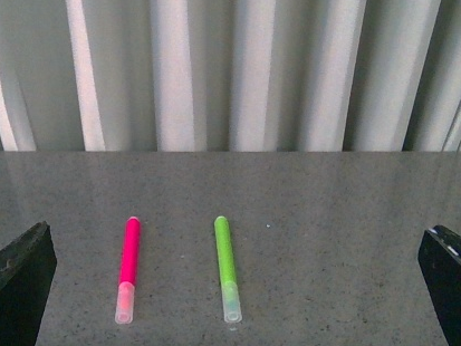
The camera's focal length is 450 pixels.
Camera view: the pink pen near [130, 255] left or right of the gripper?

Left.

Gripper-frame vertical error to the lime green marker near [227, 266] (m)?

Down: 0.266 m.

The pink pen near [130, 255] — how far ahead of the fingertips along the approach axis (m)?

About 0.261 m.

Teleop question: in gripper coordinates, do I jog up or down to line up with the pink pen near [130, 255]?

Down.

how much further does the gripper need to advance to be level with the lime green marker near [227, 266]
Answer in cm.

About 24.7 cm.

